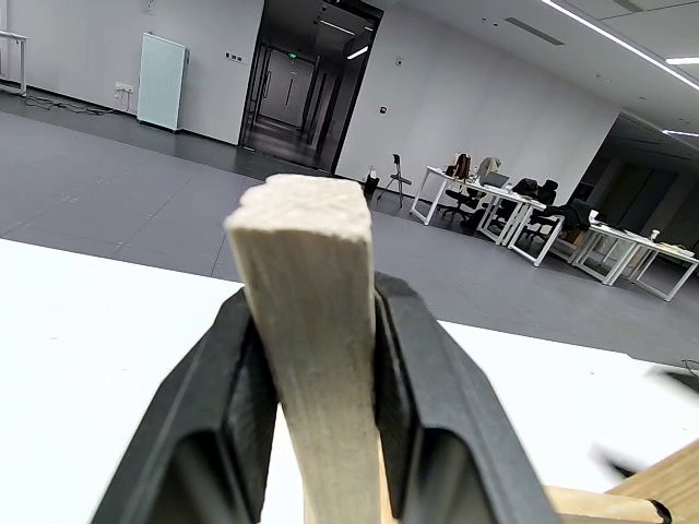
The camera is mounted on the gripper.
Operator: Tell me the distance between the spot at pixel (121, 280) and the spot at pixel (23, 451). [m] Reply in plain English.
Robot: Straight-line distance, the spot at pixel (121, 280) to the spot at pixel (23, 451): 0.22 m.
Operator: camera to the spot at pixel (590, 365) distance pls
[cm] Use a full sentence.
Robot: In camera coordinates, the spot at pixel (590, 365) has a depth of 59 cm.
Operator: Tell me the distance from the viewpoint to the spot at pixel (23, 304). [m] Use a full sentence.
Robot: The estimated depth of the spot at pixel (23, 304) from the camera is 0.32 m.
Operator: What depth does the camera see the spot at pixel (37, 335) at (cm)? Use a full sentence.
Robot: From where the picture was taken, the spot at pixel (37, 335) is about 30 cm away.
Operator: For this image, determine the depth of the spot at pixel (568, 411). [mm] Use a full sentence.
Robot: The spot at pixel (568, 411) lies at roughly 447 mm from the camera.
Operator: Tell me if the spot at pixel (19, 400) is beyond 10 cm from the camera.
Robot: yes
